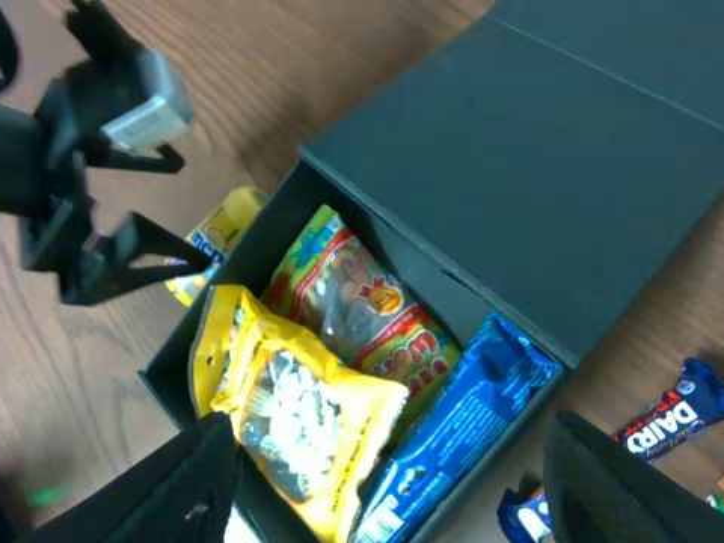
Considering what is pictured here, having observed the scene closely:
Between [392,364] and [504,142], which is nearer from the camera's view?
[504,142]

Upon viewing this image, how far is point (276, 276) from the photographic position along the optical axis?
34.6cm

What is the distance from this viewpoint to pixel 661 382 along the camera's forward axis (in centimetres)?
27.0

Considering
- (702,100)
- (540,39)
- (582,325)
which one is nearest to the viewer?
(582,325)

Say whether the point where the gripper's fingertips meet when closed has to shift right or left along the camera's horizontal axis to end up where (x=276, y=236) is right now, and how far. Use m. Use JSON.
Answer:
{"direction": "left", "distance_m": 0.060}

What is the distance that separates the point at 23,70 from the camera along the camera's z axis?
1.962 feet

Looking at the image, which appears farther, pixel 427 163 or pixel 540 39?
pixel 540 39

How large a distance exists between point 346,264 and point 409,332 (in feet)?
0.206

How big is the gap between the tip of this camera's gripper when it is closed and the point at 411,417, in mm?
212

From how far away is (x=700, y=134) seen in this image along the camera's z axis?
0.913 ft

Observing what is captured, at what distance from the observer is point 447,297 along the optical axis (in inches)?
12.93

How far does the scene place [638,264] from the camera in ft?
0.783

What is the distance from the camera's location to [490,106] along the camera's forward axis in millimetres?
307

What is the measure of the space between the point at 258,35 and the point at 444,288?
11.65 inches

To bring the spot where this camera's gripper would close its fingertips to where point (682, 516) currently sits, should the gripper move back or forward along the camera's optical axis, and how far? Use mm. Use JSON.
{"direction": "back", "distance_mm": 39}

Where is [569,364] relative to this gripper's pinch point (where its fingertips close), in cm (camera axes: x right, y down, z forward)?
(9.1, 0.8, 12.5)

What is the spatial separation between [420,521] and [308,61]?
0.359m

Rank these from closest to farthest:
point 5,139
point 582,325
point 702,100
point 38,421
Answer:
point 582,325, point 5,139, point 702,100, point 38,421

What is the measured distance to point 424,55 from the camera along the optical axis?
14.63 inches

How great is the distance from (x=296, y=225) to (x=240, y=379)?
0.351ft

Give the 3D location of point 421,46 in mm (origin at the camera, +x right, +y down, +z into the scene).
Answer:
(46, -174, 374)

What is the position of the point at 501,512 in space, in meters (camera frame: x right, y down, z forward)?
(0.079, 0.135, 0.271)

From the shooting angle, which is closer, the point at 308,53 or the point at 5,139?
the point at 5,139

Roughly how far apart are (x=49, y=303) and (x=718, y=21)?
23.87 inches

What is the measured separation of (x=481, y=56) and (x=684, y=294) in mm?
200

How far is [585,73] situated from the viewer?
0.315m

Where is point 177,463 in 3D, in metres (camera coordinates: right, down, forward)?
(-0.027, 0.028, 0.072)
